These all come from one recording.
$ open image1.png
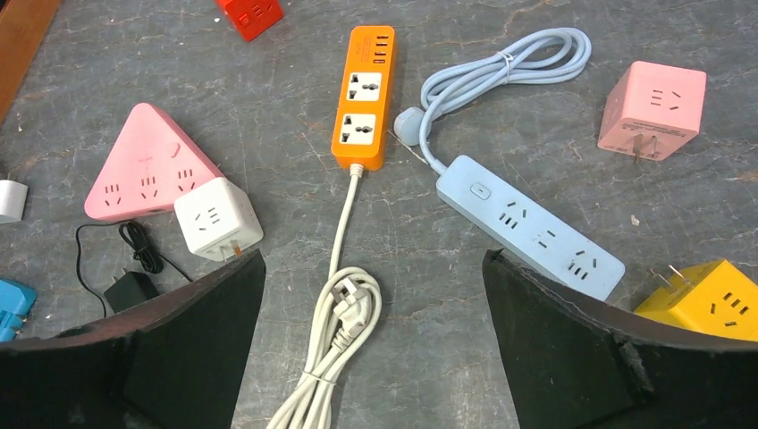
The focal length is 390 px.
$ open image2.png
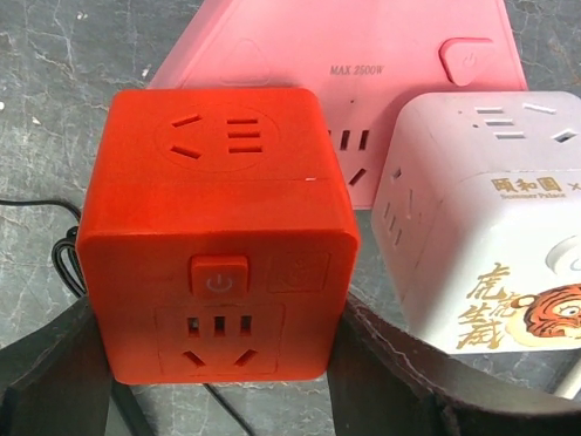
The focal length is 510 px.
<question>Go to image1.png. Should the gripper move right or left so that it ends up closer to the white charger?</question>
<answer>Left</answer>
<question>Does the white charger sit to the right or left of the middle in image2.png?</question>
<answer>Right</answer>
